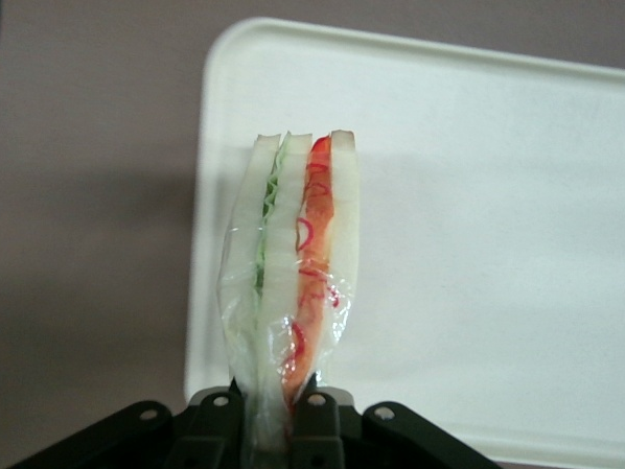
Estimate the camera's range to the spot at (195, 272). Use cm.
27.0

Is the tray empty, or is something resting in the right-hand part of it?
Empty on the right

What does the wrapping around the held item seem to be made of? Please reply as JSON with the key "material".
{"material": "clear plastic film"}

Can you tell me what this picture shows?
A black robotic gripper holds a clear-wrapped item that looks like a sandwich, with pale layers and green and orange-red fillings, over a white tray on a brownish-grey surface.

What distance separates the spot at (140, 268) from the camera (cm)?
27.2

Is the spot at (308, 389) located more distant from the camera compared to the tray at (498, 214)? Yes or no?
No

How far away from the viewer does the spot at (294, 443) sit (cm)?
9.1

